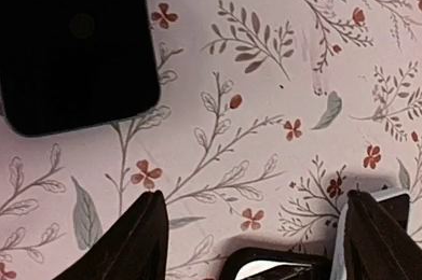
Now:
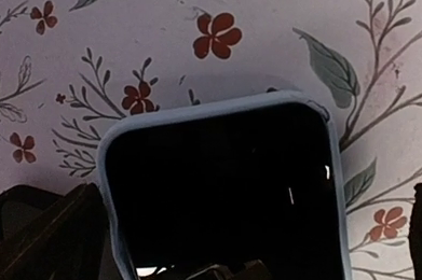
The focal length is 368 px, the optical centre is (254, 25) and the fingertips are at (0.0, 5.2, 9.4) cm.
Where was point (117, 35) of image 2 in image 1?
[332, 149]
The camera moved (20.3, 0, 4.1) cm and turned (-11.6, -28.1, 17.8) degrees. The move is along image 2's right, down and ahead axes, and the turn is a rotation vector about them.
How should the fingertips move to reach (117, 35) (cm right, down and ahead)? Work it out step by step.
Same point in image 1: (332, 149)
Lens distortion: small
Corrected for the turn = (332, 149) rotated by (11.6, 28.1, -17.8) degrees = (586, 25)
Disparity in x = 586 - 117 = 469 px
Pixels from centre = 586 - 254 = 332 px
Depth = (focal length * move right - pixels from centre * move ahead) / disparity = (368 * 20.3 - 332 * 4.1) / 469 = (7470.4 - 1361.2) / 469 = 6109.2 / 469 = 13.0 cm
Right of the camera ≈ -5.1 cm
Down from the camera ≈ 0.4 cm
Offset = (right, down, depth) - fingertips = (-5.1, 0.4, 13.0) - (0.0, 5.2, 9.4) = (-5.1, -4.8, 3.6) cm
Between the fingers? no
